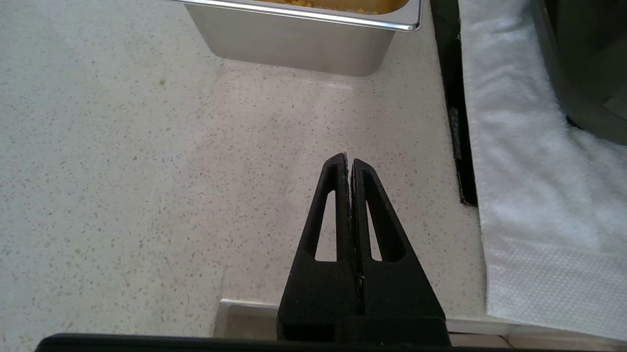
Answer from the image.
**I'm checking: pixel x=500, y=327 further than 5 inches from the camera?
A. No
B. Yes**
B

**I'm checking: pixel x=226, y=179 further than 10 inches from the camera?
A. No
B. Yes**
B

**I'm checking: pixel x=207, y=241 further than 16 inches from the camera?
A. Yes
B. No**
B

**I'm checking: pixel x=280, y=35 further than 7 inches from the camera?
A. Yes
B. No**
A

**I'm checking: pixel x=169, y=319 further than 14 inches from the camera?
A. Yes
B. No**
B

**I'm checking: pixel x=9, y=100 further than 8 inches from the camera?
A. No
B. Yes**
B

